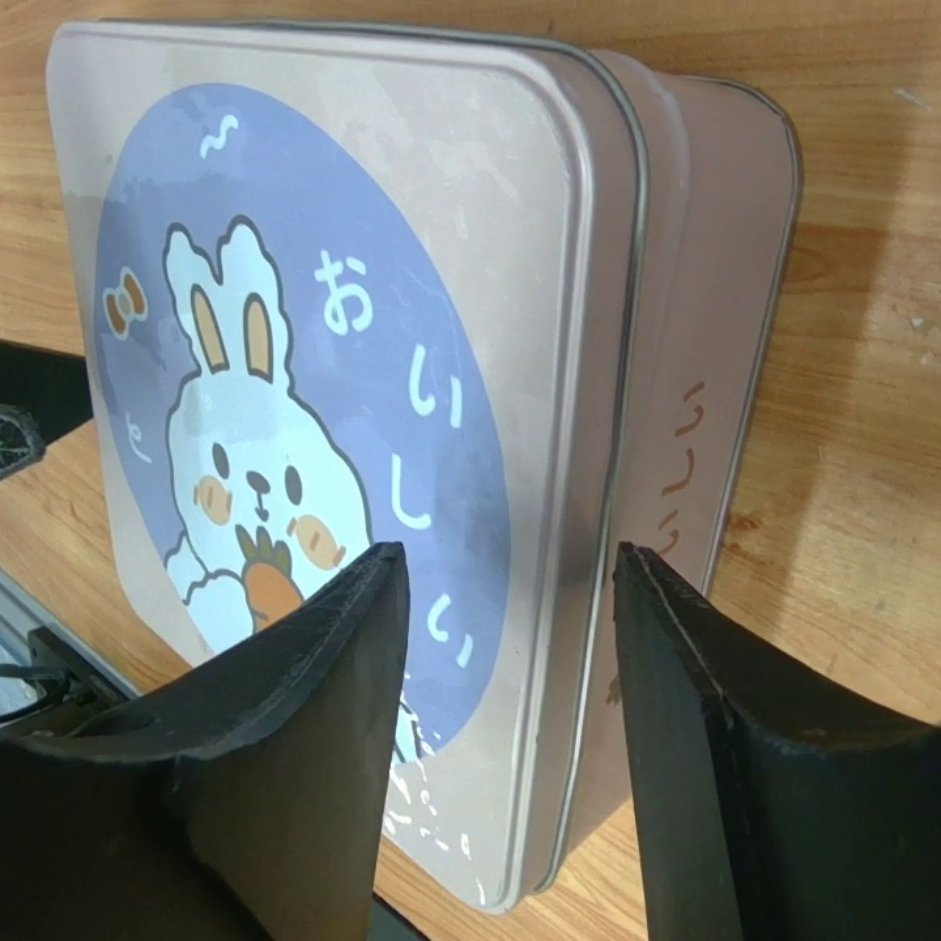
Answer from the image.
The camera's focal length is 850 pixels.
How far forward of the tool tip is the lid at x=354, y=187, along the tool axis? Reply in plain English. Ignoring sideways offset, the lid at x=354, y=187 is ahead of the fingertips along the tool axis by 5.2 centimetres.
Please say if the lid at x=354, y=187 is on the left or right of the tool. Reply in plain English. The side of the gripper that the lid at x=354, y=187 is on is the left.
